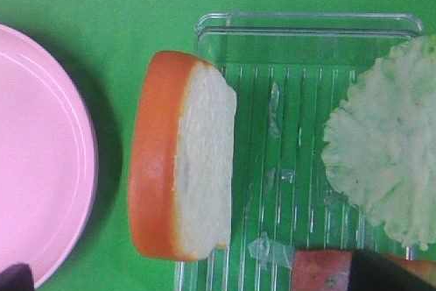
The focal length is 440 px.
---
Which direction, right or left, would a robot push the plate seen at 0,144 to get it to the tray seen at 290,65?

right

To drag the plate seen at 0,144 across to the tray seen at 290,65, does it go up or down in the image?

up

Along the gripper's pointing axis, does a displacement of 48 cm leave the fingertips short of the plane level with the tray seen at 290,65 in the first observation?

no

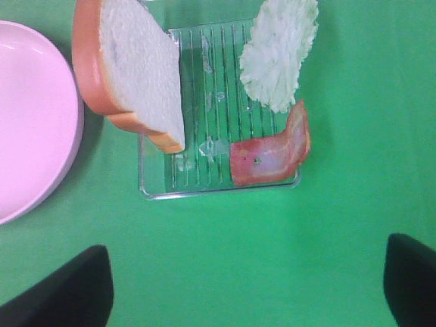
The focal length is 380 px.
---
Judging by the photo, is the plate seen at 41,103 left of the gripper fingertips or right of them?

left

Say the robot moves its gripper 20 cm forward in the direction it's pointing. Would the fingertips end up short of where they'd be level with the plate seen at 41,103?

yes

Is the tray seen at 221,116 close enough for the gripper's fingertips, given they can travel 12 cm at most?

no

